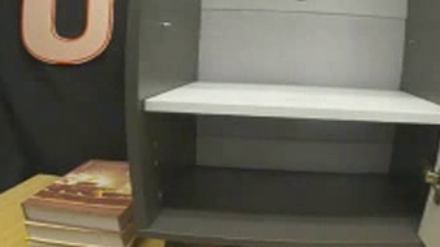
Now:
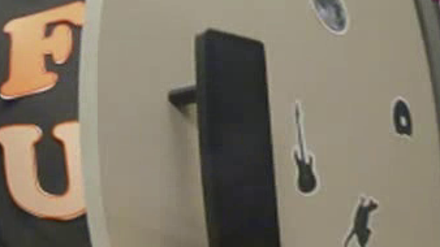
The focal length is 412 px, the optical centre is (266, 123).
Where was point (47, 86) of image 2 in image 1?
out of view
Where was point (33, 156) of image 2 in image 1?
[53, 2]
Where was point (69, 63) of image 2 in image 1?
out of view
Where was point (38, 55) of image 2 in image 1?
out of view
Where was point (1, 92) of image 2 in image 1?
out of view
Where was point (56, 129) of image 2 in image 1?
out of view
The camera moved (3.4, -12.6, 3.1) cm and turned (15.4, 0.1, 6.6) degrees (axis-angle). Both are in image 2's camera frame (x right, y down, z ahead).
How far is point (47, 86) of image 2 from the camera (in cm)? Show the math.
Match in image 1: out of view, so can't triangulate
Depth ≈ 103.3 cm
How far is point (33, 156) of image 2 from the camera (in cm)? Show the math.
Match in image 1: (53, 2)
Lens distortion: too large to triangulate
Depth ≈ 100.8 cm
